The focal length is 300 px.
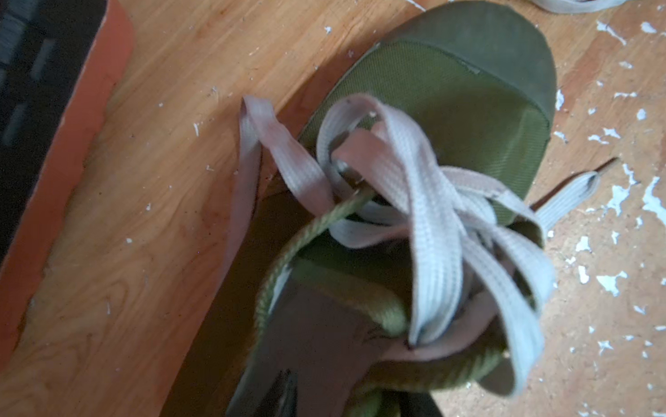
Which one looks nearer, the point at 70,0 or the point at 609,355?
the point at 70,0

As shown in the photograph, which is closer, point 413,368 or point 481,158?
point 413,368

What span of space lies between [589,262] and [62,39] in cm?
26.9

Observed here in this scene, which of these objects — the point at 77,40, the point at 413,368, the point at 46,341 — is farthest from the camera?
the point at 46,341

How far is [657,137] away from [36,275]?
33.7 cm

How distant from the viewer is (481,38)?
131 millimetres

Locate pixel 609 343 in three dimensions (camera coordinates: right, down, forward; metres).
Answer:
(0.148, 0.068, 0.154)

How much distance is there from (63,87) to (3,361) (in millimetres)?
124

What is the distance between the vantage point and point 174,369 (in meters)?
0.15

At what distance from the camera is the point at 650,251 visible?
0.16m

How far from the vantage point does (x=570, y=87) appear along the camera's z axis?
16.9cm

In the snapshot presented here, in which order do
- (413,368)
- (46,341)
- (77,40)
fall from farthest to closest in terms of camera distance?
(46,341), (77,40), (413,368)

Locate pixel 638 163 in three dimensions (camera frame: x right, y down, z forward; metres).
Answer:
(0.174, -0.024, 0.164)

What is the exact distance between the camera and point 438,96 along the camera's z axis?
12.7 cm

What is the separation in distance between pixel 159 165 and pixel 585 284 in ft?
0.78

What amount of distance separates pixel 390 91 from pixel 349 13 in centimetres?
7.4

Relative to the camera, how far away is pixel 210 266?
0.525 ft

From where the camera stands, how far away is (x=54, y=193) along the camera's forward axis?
5.77 inches

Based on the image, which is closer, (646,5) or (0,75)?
(0,75)

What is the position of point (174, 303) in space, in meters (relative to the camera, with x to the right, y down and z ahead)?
(-0.081, 0.046, 0.158)

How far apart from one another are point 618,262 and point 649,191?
0.04 m

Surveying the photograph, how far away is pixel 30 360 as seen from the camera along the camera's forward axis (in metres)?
0.15

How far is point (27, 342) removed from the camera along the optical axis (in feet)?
0.51
